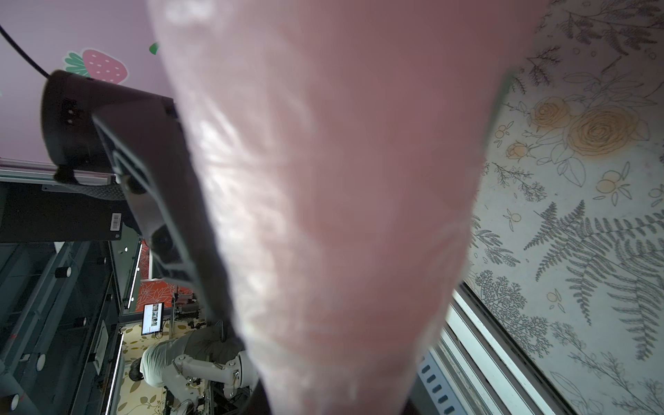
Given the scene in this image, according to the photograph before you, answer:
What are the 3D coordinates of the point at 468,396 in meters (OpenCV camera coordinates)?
(0.166, 0.212, 0.274)

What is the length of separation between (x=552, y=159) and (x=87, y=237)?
102.6 cm

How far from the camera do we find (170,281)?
0.108 m

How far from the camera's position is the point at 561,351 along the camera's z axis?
0.689 feet

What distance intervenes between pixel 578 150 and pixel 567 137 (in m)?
0.014

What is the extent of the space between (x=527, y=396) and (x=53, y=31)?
2.806ft

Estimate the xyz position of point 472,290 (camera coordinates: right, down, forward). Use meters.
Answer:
(0.173, 0.097, 0.277)

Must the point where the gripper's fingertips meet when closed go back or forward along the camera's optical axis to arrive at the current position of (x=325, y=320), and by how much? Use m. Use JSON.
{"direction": "back", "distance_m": 0.040}

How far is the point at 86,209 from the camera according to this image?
0.683m

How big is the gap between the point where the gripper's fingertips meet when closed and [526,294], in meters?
0.245

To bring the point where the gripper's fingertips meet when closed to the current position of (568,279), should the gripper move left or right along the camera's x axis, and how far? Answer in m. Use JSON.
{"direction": "right", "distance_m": 0.216}

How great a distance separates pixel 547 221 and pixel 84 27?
2.509ft

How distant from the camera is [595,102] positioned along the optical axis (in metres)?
0.200

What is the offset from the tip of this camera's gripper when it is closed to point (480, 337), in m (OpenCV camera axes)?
(0.175, 0.093, 0.171)

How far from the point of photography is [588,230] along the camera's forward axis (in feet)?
0.655

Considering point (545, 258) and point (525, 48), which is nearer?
point (545, 258)

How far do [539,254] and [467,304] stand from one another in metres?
0.096

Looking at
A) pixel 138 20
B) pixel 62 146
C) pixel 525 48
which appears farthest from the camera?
pixel 138 20

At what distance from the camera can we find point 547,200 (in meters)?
0.223

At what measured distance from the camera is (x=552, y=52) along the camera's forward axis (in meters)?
0.225

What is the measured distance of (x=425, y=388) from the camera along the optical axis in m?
0.319

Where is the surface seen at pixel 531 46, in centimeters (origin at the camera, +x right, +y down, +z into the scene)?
(21.1, -15.1, 23.9)

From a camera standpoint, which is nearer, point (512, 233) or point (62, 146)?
point (62, 146)

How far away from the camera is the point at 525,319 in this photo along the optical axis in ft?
0.765

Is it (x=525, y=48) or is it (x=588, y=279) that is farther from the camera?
(x=525, y=48)

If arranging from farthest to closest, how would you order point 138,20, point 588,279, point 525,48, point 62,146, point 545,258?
point 138,20 > point 525,48 > point 545,258 > point 588,279 > point 62,146

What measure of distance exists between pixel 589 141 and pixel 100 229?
103.1 centimetres
